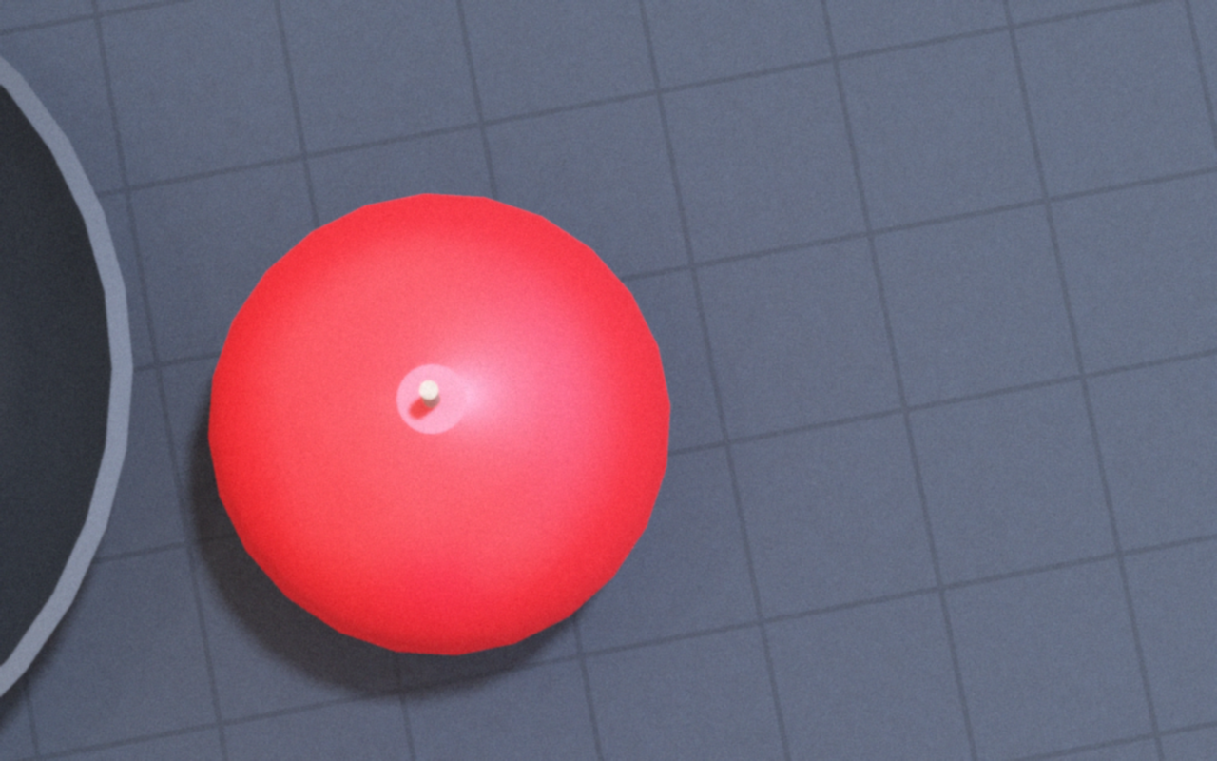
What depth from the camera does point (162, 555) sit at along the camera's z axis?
1.784 feet

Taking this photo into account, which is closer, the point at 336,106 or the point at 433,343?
the point at 433,343

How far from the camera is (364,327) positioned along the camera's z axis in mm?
488

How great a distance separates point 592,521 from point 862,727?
0.231 ft

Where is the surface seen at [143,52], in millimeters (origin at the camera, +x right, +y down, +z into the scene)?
(-73, -51, 554)

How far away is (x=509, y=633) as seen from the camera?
0.504 m

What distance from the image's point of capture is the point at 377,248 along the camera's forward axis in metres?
0.495

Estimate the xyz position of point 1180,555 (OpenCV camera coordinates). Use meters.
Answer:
(0.088, 0.027, 0.545)

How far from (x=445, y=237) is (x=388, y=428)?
0.030 metres

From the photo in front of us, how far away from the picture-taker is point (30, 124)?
0.517m

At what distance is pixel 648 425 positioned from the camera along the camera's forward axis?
0.502m

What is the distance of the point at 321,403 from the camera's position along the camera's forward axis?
1.599ft

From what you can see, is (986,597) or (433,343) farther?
(986,597)

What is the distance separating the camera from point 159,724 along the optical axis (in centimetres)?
54.0

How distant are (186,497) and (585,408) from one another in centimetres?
8.3

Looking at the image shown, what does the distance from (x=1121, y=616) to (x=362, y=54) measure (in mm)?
146

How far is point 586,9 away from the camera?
555 mm

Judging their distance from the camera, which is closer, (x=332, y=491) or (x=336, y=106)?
(x=332, y=491)

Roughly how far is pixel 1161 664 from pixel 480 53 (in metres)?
0.142

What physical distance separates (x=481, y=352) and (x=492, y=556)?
0.093ft

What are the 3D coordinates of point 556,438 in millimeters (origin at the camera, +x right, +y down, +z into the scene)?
(-7, 8, 488)
